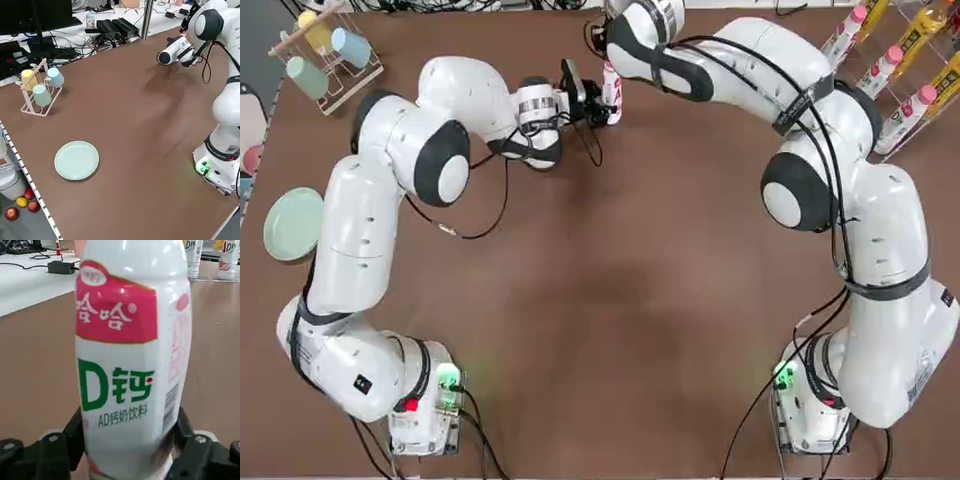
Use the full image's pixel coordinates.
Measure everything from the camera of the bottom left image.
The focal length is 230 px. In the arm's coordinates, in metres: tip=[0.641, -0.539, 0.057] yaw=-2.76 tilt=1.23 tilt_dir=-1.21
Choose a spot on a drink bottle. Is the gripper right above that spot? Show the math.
Drink bottle: at (132, 344)
Where the gripper would land: (130, 468)
Offset right in the image: about 0.001 m
Offset up in the image: about -0.044 m (as if seen from straight overhead; perspective puts the point's pixel above the landing spot)
Image right, in the arm's axes = (cos(yaw), sin(yaw)) = (cos(-2.76), sin(-2.76)) = (-0.928, -0.372)
Image up, in the arm's axes = (-sin(yaw), cos(yaw)) = (0.372, -0.928)
Move = offset right * image right + offset up * image up = 0.001 * (-0.928, -0.372) + (-0.044) * (0.372, -0.928) = (-0.017, 0.040) m
New position = tip + move = (0.641, -0.539) + (-0.017, 0.040) = (0.624, -0.499) m
Distance to move = sqrt((-0.017)^2 + 0.040^2) = 0.043 m
Lined up (within 0.02 m)? 0.043 >= 0.02, so no
